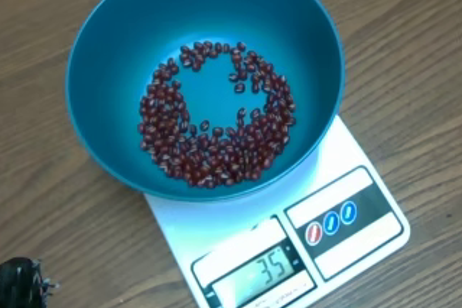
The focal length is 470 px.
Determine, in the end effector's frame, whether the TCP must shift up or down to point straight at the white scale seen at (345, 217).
Down
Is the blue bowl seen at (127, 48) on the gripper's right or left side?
Left
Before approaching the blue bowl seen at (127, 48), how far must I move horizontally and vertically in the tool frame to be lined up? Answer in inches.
Left: 4.0 inches, down: 1.1 inches
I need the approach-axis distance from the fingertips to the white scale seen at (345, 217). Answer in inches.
7.6 inches
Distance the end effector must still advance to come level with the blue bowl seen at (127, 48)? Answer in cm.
24.6 centimetres
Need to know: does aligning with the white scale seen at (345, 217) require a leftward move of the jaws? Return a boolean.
False
